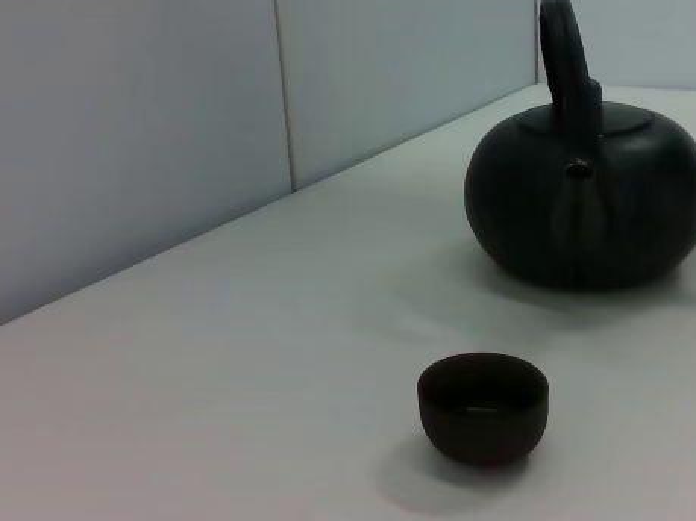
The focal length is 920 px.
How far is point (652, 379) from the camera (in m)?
0.410
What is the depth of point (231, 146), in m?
0.650
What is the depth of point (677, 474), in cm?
34.6
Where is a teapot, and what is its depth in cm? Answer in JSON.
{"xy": [589, 193], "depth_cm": 41.9}
